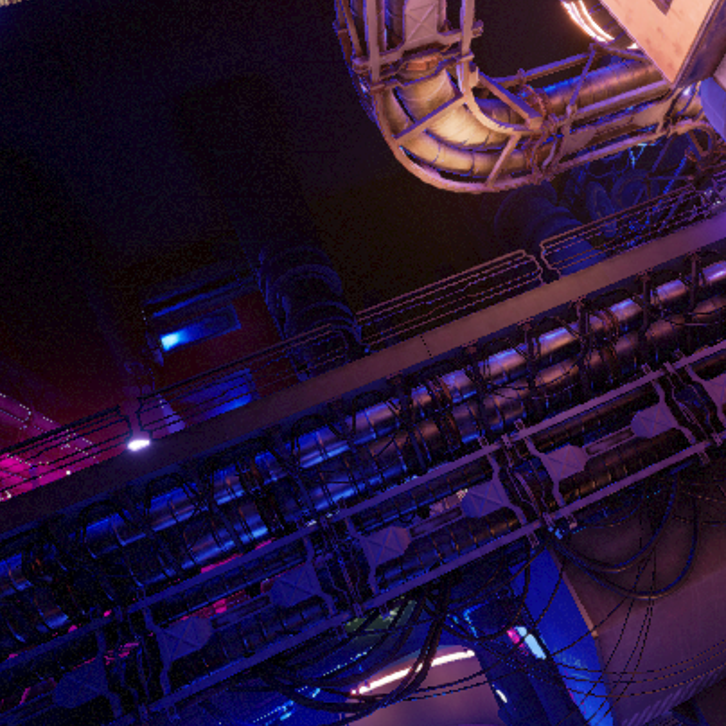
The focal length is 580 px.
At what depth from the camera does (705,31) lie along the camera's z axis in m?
6.79

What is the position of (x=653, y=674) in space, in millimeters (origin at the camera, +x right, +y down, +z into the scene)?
(9017, 9654, 16600)

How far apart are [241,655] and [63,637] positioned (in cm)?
396

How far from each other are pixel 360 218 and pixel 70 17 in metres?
37.0

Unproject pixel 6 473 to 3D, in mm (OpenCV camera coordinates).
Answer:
(-21393, 6818, 37107)

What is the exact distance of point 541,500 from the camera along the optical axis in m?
13.8

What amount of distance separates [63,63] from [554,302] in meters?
60.3

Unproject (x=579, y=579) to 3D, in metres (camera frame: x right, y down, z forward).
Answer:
(6.42, 6.38, 16.10)

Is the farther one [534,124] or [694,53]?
[534,124]

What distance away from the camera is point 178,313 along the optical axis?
227 ft

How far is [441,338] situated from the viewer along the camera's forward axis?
13764mm

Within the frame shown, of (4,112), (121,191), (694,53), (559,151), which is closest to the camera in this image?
(694,53)

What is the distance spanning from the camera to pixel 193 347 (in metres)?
67.1

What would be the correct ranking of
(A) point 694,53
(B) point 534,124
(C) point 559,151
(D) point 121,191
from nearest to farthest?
(A) point 694,53 → (B) point 534,124 → (C) point 559,151 → (D) point 121,191

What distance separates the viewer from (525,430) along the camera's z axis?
14564 mm

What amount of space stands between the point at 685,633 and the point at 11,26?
238 ft

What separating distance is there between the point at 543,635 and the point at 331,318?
34892 mm

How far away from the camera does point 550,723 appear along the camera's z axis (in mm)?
39504

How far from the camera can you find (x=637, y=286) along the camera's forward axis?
595 inches

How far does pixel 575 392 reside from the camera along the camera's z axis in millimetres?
15480

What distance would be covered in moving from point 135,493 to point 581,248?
48.4m

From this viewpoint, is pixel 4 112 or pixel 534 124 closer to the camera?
pixel 534 124

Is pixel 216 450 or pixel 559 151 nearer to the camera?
pixel 216 450
